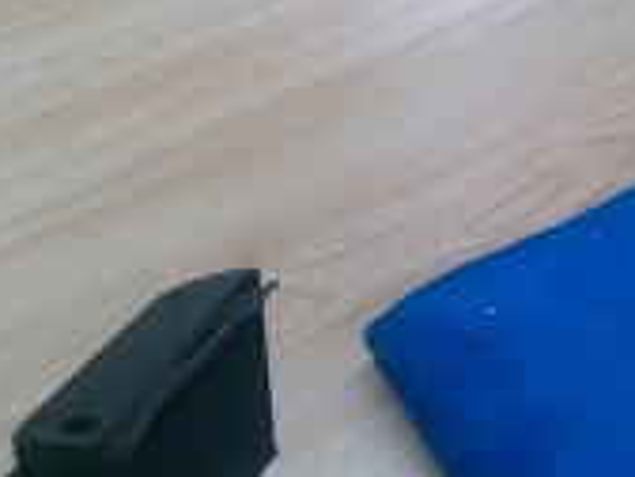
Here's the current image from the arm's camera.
How do point (x=568, y=236) and point (x=368, y=24) compare, which is closer to the camera? Tell me briefly.
Of the two, point (x=568, y=236) and point (x=368, y=24), the one nearest the camera is point (x=568, y=236).
How do point (x=436, y=459) and point (x=281, y=274) compare, which is closer to the camera? Tell me briefly.
Of the two, point (x=436, y=459) and point (x=281, y=274), the one nearest the camera is point (x=436, y=459).
How do point (x=531, y=293) and point (x=175, y=361) compare, which is closer to the camera? Tell me briefly.
Of the two, point (x=531, y=293) and point (x=175, y=361), the one nearest the camera is point (x=175, y=361).
How far is point (x=568, y=236) from point (x=402, y=194)? Give it in cm. Tell me briefly.
The segment joining point (x=568, y=236) and point (x=402, y=194) has a length of 4.6 centimetres.
Can you tell how far point (x=402, y=194) is from the camera? Give it in cm. Tell me briefly.
Seen from the camera, point (x=402, y=194) lies at a depth of 21.8 centimetres.
